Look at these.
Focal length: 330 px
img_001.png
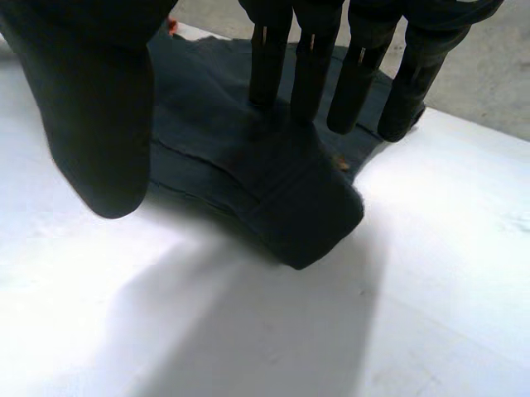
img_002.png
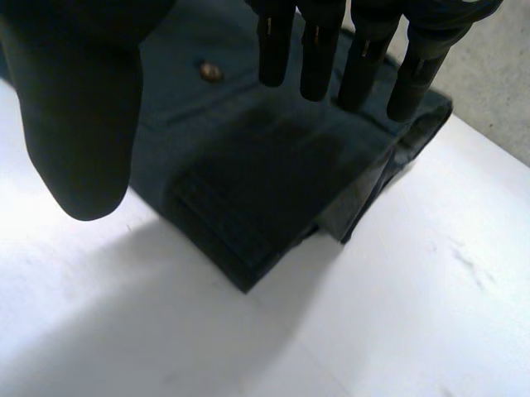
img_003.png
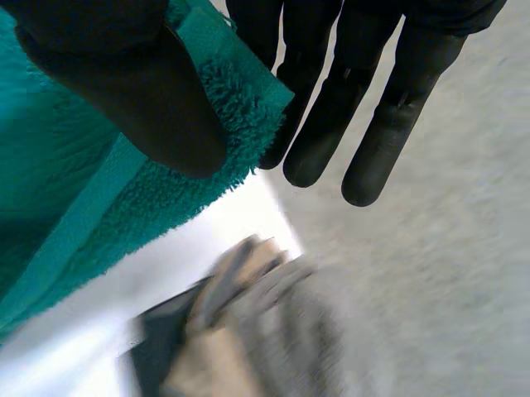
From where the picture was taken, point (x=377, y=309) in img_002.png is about 0.18 m away.
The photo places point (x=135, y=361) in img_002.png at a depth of 0.12 m.
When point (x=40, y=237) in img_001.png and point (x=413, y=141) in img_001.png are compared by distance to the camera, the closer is point (x=40, y=237) in img_001.png.
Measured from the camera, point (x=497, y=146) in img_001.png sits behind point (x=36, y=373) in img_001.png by 0.36 m.
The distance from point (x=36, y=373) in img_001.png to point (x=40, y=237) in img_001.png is 0.07 m.
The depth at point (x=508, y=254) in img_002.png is 0.28 m.
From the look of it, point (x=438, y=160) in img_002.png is 0.36 m from the camera.
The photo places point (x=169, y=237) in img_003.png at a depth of 0.38 m.
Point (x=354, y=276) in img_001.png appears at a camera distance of 0.18 m.
